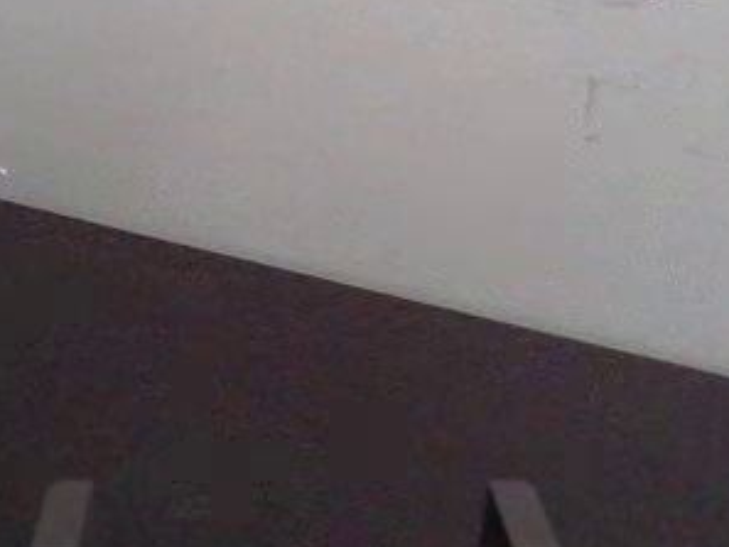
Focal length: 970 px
Compute the depth of the spot at (428, 501) in camera coordinates.
a) 34.4 cm b) 60.0 cm c) 19.7 cm d) 104.6 cm
a

Compute the depth of the spot at (681, 104) in camera coordinates.
a) 14.9 cm b) 24.0 cm c) 38.7 cm
c

Compute the depth of the spot at (472, 447) in camera coordinates.
a) 17.4 cm b) 37.0 cm c) 3.8 cm d) 8.2 cm
b

Compute the depth of the spot at (256, 106) in camera coordinates.
a) 9.6 cm b) 4.7 cm c) 41.2 cm d) 19.9 cm
c

